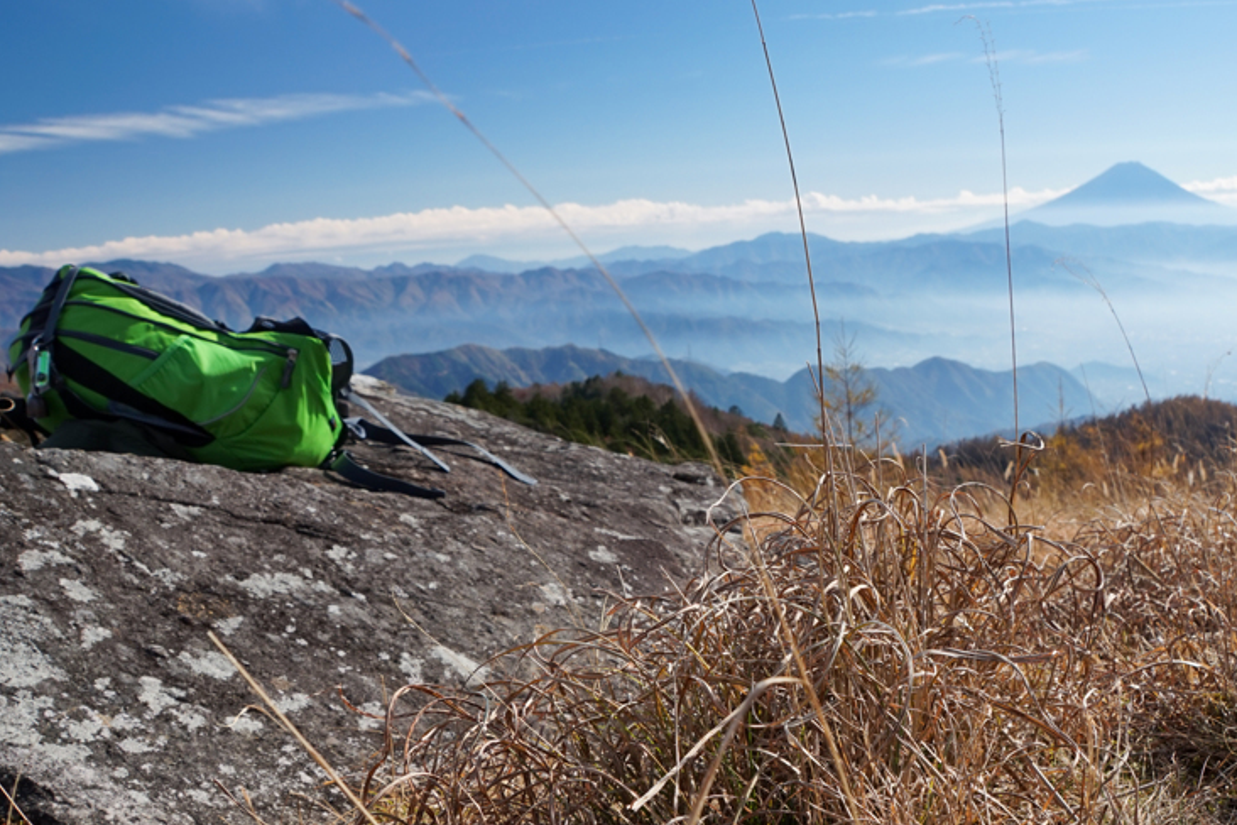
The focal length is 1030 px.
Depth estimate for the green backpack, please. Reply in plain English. About 93.1 centimetres.
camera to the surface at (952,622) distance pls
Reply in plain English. It's about 54.7 centimetres away.
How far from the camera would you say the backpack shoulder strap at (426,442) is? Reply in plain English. Its depth is about 116.4 centimetres.
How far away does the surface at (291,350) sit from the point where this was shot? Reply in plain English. Its depth is about 97.8 centimetres.
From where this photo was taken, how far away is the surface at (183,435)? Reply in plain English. About 94.3 centimetres from the camera.
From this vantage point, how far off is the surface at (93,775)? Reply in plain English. It's about 61.4 centimetres away.
